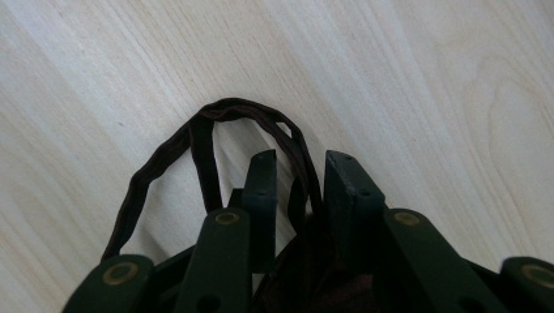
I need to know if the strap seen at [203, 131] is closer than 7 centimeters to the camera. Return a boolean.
false
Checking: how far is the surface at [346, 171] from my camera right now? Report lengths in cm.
around 8.6 centimeters
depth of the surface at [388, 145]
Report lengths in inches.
around 4.8 inches
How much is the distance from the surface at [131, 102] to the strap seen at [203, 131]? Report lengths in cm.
around 3.5 centimeters
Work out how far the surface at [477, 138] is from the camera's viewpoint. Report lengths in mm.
around 125 millimeters
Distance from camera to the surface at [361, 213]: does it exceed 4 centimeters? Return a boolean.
true
